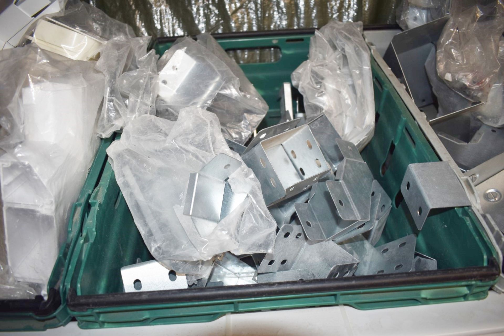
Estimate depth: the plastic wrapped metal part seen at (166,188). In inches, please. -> 22.1
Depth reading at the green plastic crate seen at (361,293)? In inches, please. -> 18.9
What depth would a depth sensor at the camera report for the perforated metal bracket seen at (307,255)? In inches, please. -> 23.3
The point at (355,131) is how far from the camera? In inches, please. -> 27.0
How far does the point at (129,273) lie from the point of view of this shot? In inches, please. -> 21.4
